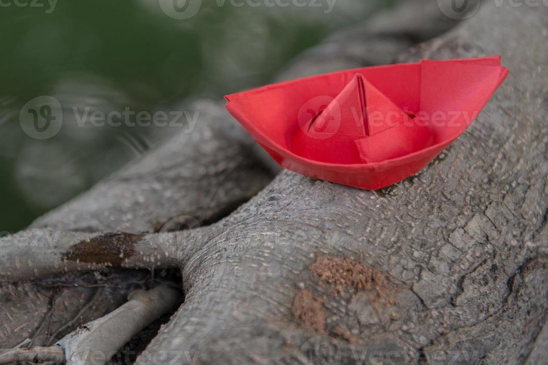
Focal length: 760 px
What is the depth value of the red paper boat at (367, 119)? 0.364 metres
